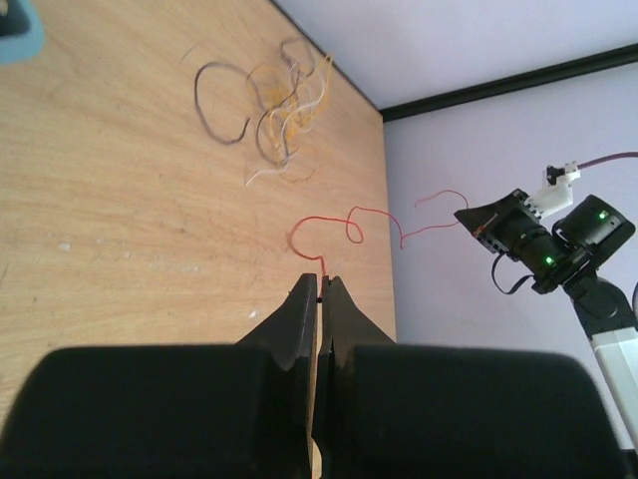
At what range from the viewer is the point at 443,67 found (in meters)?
0.848

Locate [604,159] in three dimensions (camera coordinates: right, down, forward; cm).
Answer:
(58.1, -16.6, 78.7)

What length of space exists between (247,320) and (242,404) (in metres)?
0.450

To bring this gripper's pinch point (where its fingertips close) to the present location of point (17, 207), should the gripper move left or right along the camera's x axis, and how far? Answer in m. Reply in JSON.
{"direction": "left", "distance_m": 0.202}

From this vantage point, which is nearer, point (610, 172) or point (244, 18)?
point (244, 18)

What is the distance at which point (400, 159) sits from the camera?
3.383ft

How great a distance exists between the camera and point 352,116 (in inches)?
32.11

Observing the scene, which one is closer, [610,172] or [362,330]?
[362,330]

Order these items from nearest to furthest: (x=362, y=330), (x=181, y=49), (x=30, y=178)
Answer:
(x=362, y=330), (x=30, y=178), (x=181, y=49)

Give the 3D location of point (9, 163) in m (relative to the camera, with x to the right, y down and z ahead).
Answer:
(-0.213, -0.053, 0.265)

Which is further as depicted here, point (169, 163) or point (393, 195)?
point (393, 195)

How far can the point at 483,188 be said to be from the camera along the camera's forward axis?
3.022 ft

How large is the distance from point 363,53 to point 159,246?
0.621 m

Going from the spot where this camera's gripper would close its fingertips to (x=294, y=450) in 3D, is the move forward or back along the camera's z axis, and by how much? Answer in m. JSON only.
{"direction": "back", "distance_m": 0.087}

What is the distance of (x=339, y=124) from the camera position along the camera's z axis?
75.6cm

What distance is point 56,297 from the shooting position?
28.3 centimetres

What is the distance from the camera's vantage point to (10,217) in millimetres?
262

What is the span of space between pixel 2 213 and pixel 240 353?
0.306m

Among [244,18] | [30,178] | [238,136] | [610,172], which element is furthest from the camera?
[610,172]

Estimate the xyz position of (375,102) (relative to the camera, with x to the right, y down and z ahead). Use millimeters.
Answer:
(142, -352, 993)

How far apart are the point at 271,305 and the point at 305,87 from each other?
36.9 centimetres

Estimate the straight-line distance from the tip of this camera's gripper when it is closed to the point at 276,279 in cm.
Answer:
38.1

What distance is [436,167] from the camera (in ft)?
3.224

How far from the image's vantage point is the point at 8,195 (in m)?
0.262

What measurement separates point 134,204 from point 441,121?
0.839m

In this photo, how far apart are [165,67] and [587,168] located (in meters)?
0.842

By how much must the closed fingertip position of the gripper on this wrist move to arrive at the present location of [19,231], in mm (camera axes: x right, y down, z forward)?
(-201, -25, 116)
